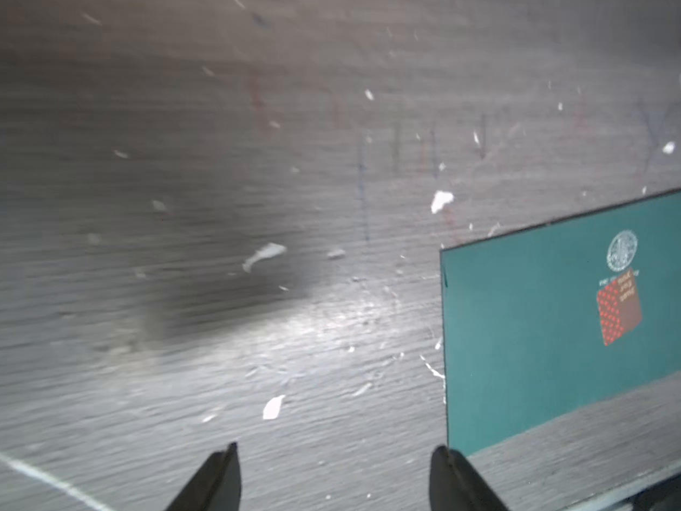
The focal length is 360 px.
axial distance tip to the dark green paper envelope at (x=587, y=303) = 10 cm
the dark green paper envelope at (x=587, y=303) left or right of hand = Right
